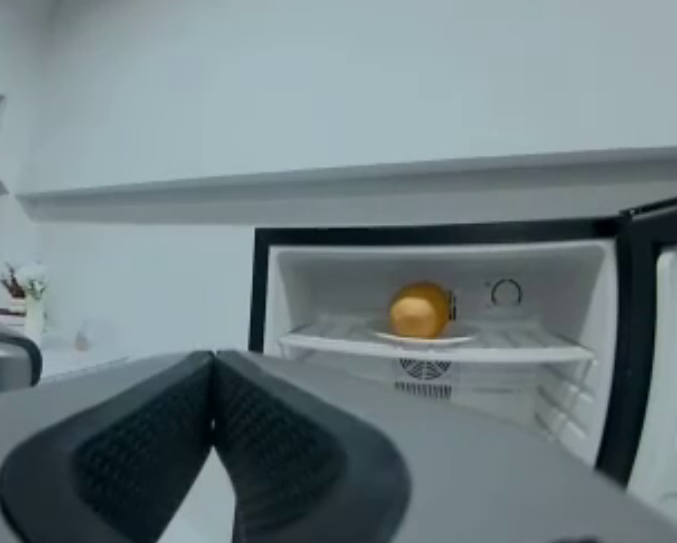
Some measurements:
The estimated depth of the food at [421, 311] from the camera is 421 millimeters.
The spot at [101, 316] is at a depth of 1519 millimeters.
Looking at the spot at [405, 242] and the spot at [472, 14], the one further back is the spot at [472, 14].
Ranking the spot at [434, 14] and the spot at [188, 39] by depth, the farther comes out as the spot at [188, 39].
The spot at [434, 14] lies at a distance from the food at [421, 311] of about 1147 millimeters.
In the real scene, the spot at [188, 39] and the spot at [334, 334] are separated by 1581 millimeters, point to point.
